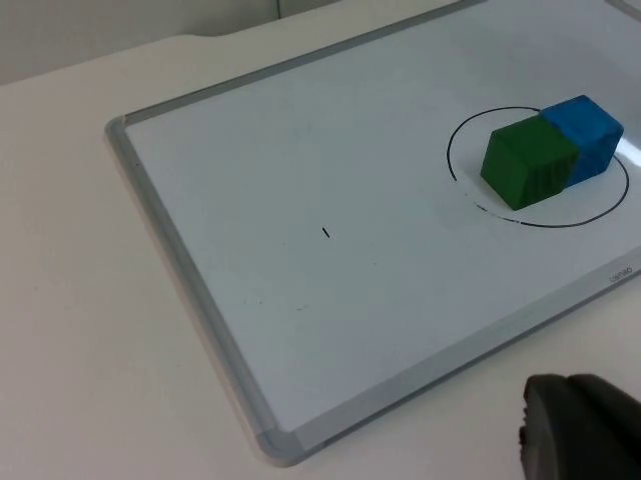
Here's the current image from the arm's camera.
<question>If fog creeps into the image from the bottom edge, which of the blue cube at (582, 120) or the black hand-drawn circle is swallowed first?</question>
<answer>The black hand-drawn circle</answer>
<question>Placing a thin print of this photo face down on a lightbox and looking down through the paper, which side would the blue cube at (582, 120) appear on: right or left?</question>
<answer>Left</answer>
